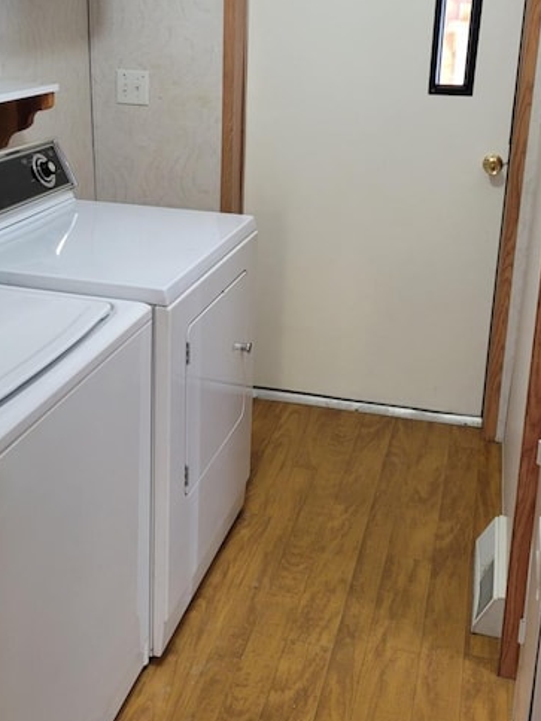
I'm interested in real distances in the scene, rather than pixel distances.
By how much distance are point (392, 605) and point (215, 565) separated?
0.49m

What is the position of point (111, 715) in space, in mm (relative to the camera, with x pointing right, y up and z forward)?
(-340, -747, 1974)

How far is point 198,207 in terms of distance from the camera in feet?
10.4

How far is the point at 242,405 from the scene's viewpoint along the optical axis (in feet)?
8.48

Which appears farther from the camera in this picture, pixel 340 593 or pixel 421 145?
pixel 421 145

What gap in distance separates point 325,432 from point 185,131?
118 cm

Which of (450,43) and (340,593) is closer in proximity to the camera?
(340,593)

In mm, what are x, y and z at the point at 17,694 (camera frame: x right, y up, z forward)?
(-414, -541, 1508)

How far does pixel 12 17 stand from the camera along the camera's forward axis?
2.49 metres

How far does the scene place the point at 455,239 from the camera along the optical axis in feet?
10.2

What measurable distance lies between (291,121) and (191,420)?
1.38 m

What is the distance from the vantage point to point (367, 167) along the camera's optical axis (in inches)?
121

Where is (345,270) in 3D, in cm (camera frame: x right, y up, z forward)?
(27, 33, 324)

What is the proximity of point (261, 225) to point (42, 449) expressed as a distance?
75.8 inches

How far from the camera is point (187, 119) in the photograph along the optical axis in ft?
10.1

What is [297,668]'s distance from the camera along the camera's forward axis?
220cm

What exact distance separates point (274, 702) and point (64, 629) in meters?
0.64

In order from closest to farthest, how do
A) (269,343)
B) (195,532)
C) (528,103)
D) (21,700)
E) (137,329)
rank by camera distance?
(21,700), (137,329), (195,532), (528,103), (269,343)

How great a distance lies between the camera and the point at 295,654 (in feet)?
7.34

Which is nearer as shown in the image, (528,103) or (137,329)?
(137,329)

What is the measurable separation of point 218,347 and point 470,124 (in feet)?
4.24

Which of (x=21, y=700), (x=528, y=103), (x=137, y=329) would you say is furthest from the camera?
(x=528, y=103)

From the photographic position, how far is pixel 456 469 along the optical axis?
308cm
